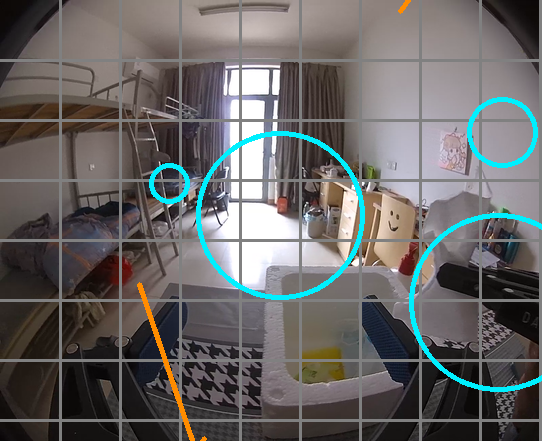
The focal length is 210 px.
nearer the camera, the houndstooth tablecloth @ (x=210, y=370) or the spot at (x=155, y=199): the houndstooth tablecloth @ (x=210, y=370)
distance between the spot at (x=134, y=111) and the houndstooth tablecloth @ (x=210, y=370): 1.9 m
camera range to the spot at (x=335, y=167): 2.8 m
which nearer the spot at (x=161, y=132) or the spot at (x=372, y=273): the spot at (x=372, y=273)
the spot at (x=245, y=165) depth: 3.6 m
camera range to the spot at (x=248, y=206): 3.6 m
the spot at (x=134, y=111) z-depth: 1.2 m
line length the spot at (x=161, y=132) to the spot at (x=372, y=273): 4.1 m
